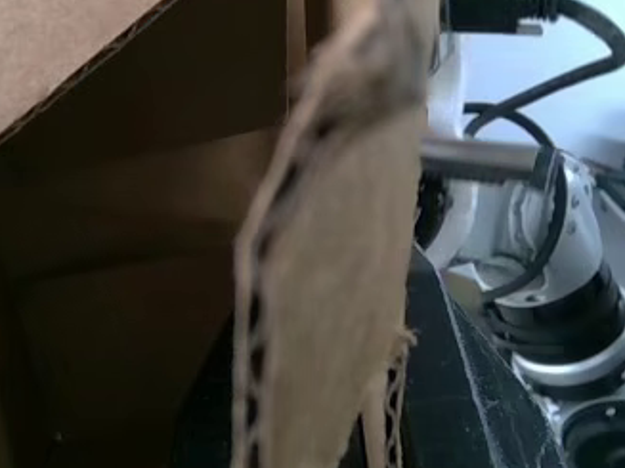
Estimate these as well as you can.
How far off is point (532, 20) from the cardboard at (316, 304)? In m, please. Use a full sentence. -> Point (532, 20) lies at a distance from the cardboard at (316, 304) of about 0.167 m.
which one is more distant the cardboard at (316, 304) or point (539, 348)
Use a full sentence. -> Of the cardboard at (316, 304) and point (539, 348), the more remote from the camera is point (539, 348).
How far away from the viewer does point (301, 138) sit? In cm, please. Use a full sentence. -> From the lens, point (301, 138) is about 6.2 cm away.
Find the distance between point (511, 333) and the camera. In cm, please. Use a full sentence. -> From where the picture was taken, point (511, 333) is about 37.9 cm away.
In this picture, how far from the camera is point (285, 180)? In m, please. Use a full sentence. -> Point (285, 180) lies at roughly 0.061 m from the camera.
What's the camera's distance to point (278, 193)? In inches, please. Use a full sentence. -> The range from the camera to point (278, 193) is 2.4 in.
